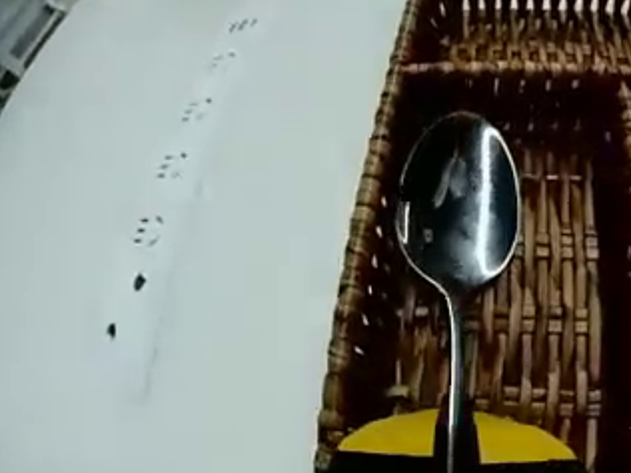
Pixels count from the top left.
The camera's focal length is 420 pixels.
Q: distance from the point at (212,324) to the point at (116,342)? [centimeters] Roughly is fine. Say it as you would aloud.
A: Seven centimetres.
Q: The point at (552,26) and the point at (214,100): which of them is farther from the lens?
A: The point at (214,100).
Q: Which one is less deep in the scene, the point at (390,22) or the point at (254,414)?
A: The point at (254,414).
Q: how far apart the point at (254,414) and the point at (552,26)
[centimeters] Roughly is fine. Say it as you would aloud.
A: Twenty-three centimetres.
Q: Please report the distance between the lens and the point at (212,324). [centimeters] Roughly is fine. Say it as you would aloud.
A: Nineteen centimetres.
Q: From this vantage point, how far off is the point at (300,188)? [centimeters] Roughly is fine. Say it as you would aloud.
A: Twenty centimetres.
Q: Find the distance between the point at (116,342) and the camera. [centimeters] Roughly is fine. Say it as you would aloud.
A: Twenty-one centimetres.
